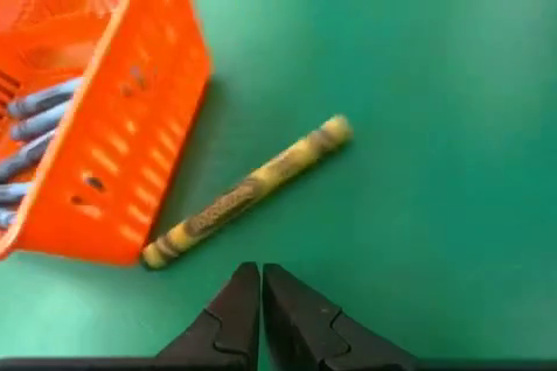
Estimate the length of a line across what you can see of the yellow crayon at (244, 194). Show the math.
True span ≈ 7.9 cm
Edge pixels: (144, 262), (348, 124)
Span in the image = √((348 - 144)² + (262 - 124)²) = 246 px
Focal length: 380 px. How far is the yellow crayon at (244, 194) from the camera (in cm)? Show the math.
Distance from the camera = focal length · true span / span in the image = 380 · 7.9 / 246 = 12.2 cm
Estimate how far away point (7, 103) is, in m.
0.205
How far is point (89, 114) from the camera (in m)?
0.092
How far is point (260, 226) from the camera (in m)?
0.120
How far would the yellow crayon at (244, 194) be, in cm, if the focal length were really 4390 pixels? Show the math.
Distance from the camera = focal length · true span / span in the image = 4390 · 7.9 / 246 = 141.0 cm
